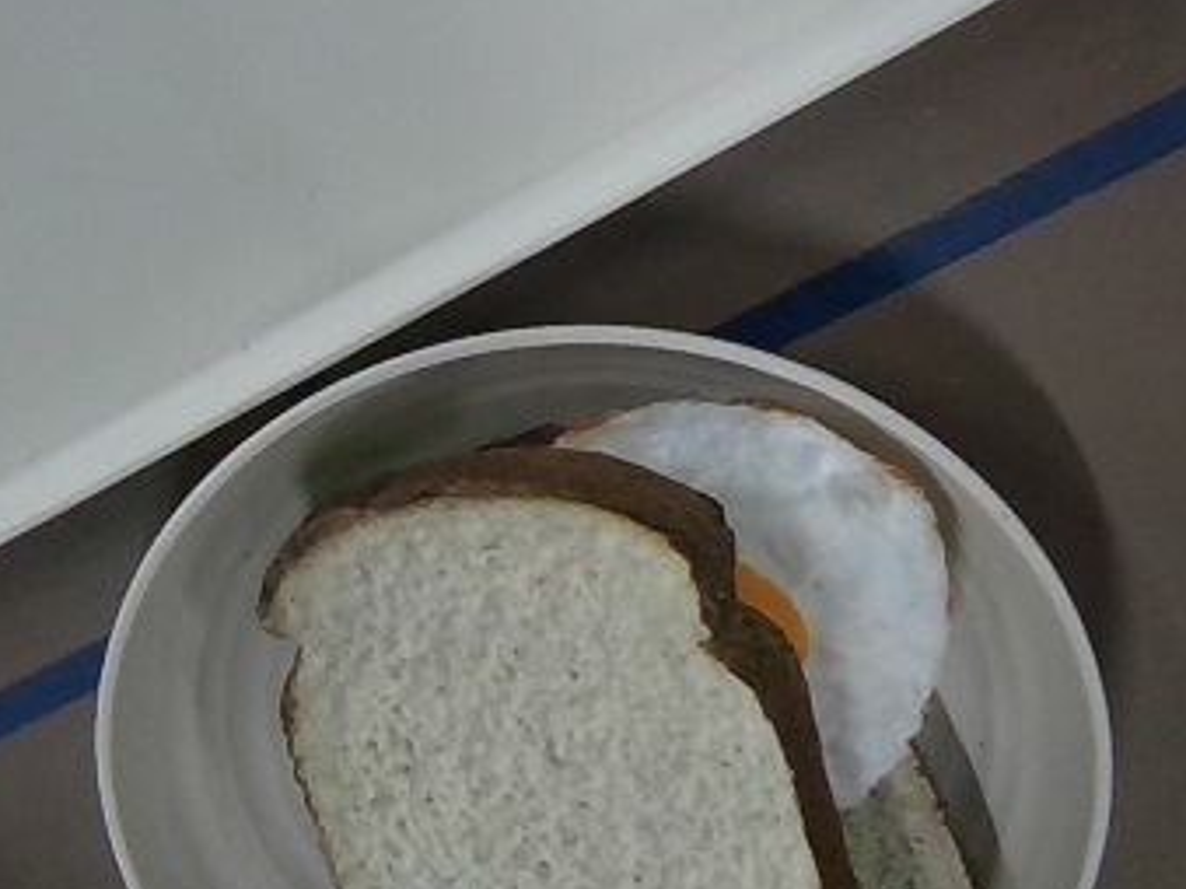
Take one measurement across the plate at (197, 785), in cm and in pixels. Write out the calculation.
True size: about 19.7 cm
Edges: (99, 757), (1107, 757)
Apparent size = 1107 - 99 = 1008 px
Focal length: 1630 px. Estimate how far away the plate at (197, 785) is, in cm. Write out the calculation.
Distance = focal length * true size / apparent size = 1630 * 19.7 / 1008 = 31.9 cm
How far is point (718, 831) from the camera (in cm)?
29.6
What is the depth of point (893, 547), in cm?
29.9
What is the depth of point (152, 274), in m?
0.31
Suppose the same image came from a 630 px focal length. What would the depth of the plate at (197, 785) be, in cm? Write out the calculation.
Distance = focal length * true size / apparent size = 630 * 19.7 / 1008 = 12.3 cm
